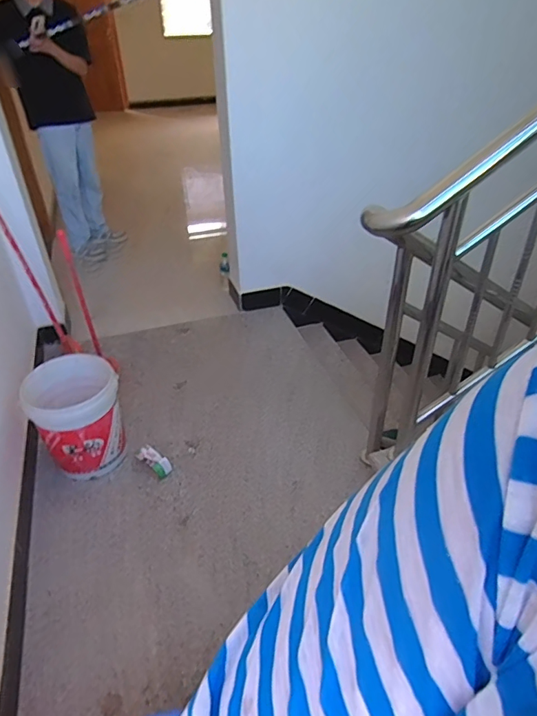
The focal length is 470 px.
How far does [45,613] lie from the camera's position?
128.6 cm

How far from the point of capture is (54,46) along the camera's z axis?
2.338 m

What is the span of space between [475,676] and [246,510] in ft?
4.830

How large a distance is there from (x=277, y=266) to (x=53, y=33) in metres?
1.565

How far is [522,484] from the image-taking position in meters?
0.132

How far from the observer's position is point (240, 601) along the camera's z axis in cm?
131.1

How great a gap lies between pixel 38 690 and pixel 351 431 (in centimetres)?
124.5

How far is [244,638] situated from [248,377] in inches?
75.03

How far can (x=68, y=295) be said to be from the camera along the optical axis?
92.10 inches

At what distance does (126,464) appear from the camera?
171.5 centimetres

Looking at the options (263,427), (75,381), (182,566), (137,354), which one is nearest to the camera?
(182,566)

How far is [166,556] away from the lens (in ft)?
4.679

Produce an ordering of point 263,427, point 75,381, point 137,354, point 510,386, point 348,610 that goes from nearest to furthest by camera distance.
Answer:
point 510,386
point 348,610
point 75,381
point 263,427
point 137,354

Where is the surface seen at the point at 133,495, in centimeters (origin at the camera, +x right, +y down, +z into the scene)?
(-45.6, 46.3, 159.1)

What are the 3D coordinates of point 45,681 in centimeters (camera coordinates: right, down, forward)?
(-54.3, 79.0, 115.1)

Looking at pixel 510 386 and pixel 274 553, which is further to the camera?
pixel 274 553

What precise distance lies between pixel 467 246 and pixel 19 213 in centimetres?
171.1

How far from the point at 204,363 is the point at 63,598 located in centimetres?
112.1

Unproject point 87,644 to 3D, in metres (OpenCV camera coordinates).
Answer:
(-0.470, 0.745, 1.227)

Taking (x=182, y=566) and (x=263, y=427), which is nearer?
(x=182, y=566)

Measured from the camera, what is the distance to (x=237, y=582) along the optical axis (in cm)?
135.3

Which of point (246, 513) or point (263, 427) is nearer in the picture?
point (246, 513)

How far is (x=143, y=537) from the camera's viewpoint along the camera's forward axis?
58.10 inches
